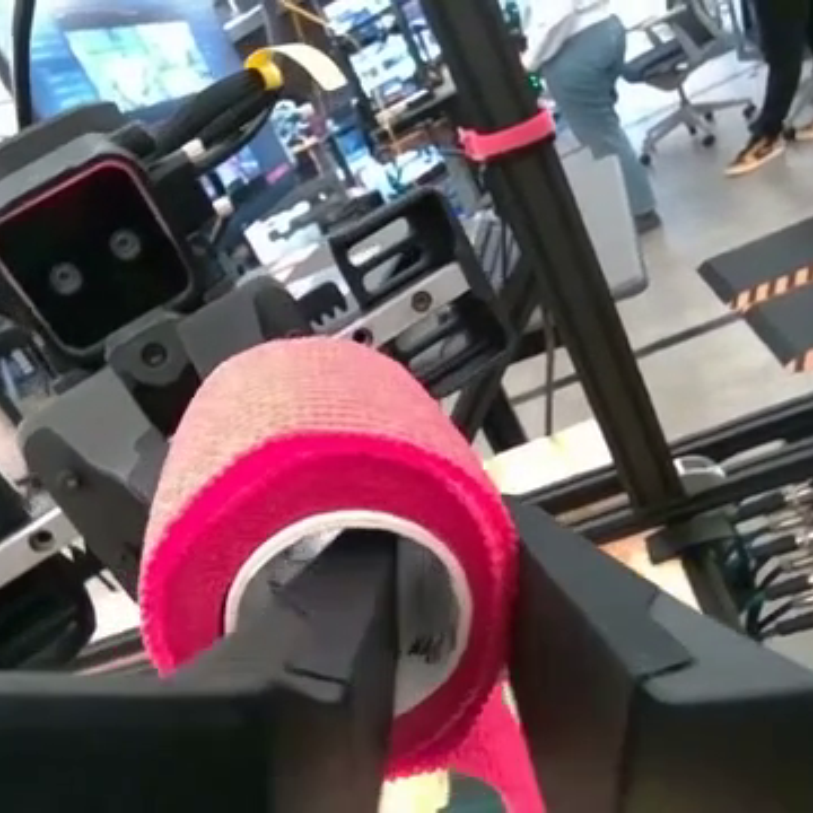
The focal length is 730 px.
tip-to-red bandage roll offset:
Left: 1.8 centimeters, then up: 2.1 centimeters, then back: 1.6 centimeters
